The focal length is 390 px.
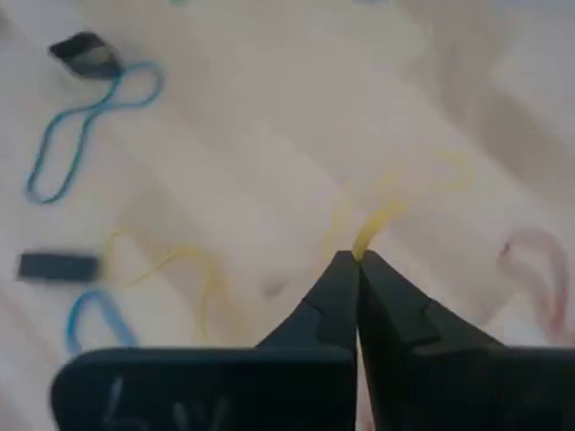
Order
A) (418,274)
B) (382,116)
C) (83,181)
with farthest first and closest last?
(83,181) → (382,116) → (418,274)

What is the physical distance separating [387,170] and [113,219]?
0.212m

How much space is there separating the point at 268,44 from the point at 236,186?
0.119 m

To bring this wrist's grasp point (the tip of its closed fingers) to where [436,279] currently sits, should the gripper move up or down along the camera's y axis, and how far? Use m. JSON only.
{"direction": "down", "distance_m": 0.027}

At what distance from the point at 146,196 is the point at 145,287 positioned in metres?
0.069

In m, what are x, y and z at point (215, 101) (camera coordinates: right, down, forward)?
(-0.057, -0.091, 0.311)

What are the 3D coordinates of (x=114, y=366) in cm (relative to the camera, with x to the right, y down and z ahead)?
(-1.5, 1.3, 3.5)

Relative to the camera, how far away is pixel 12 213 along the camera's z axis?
1.036 feet

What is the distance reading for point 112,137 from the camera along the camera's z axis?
316mm

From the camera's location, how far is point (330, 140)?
0.964 feet

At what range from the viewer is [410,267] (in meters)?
0.271

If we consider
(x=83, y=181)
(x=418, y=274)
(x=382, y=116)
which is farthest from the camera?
(x=83, y=181)

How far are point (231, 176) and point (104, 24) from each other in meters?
0.178

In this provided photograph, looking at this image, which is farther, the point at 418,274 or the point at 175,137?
the point at 175,137

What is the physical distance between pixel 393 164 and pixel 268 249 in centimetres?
11.2

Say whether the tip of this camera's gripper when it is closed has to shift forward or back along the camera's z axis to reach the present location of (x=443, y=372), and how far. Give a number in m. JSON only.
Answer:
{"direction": "back", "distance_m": 0.057}

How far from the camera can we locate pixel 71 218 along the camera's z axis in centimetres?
30.9

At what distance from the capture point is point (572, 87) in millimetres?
277

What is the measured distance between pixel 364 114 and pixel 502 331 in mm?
183

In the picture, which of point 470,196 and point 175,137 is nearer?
point 470,196

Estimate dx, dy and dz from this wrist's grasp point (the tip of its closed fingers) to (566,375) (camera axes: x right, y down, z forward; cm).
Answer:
(0.9, -0.3, -7.5)

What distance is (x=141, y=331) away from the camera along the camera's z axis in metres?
0.288

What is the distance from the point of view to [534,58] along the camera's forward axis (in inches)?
11.19

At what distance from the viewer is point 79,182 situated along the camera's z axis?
0.313 m

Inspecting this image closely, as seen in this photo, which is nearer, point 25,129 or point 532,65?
point 532,65

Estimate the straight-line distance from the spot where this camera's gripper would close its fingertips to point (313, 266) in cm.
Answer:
17.2

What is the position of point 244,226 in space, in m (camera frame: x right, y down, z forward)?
(-0.031, 0.008, 0.291)
